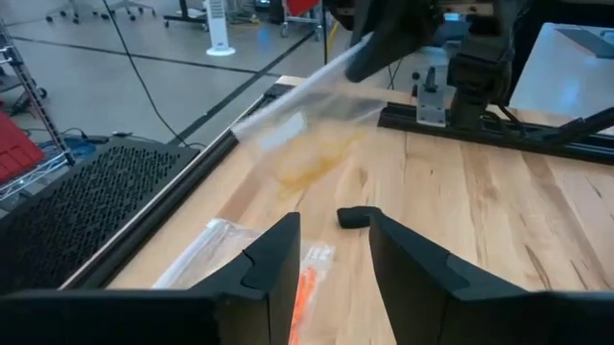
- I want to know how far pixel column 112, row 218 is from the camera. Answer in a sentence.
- From where the picture was taken, pixel column 112, row 218 is about 0.6 m away.
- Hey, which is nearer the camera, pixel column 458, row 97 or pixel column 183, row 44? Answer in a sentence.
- From the camera's viewpoint, the closer of pixel column 458, row 97 and pixel column 183, row 44 is pixel column 458, row 97.
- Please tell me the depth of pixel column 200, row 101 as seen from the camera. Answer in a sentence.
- The camera is separated from pixel column 200, row 101 by 2.4 m.
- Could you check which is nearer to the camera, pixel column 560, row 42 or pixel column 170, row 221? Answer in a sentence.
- Comparing pixel column 560, row 42 and pixel column 170, row 221, the smaller distance from the camera belongs to pixel column 170, row 221.
